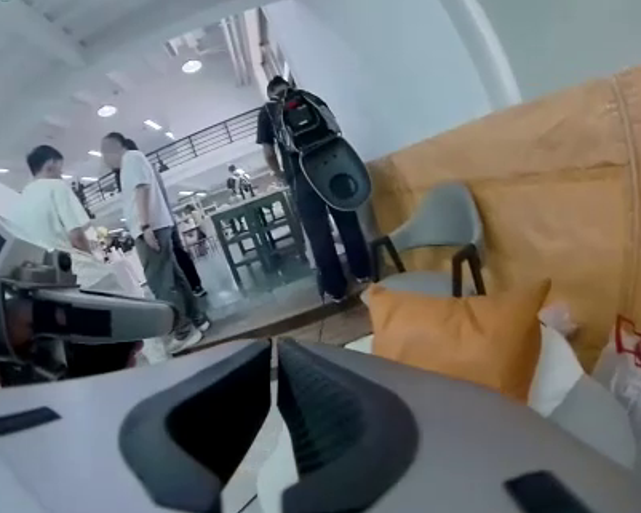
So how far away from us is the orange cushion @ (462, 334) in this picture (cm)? approximately 42.5 cm
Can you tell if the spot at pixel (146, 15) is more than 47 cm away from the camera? yes
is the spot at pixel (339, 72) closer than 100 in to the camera yes
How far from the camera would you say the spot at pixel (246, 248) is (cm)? approximately 244.7 cm
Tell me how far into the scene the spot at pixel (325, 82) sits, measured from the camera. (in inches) approximately 72.3 in
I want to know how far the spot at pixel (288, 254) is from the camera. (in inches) approximately 104.6 in
